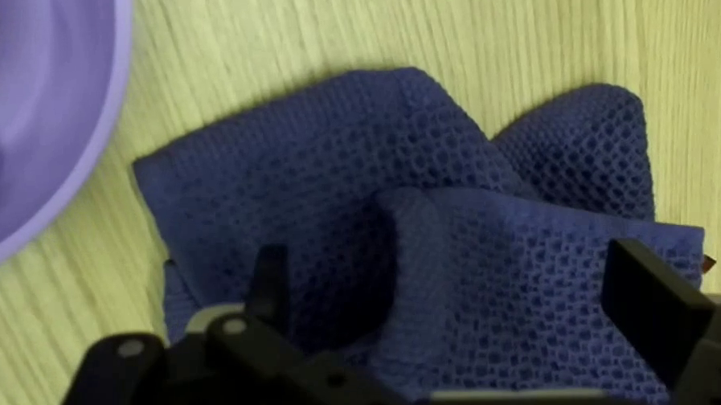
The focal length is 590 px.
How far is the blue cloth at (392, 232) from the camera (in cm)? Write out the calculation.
True size ≈ 17.6 cm
Edges: (158, 225), (702, 242)
Apparent size = √((702 − 158)² + (242 − 225)²) = 544 px
Distance from the camera = focal length × true size / apparent size = 590 × 17.6 / 544 = 19.1 cm
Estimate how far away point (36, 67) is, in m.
0.147
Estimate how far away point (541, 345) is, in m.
0.182
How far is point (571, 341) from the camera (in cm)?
18.6
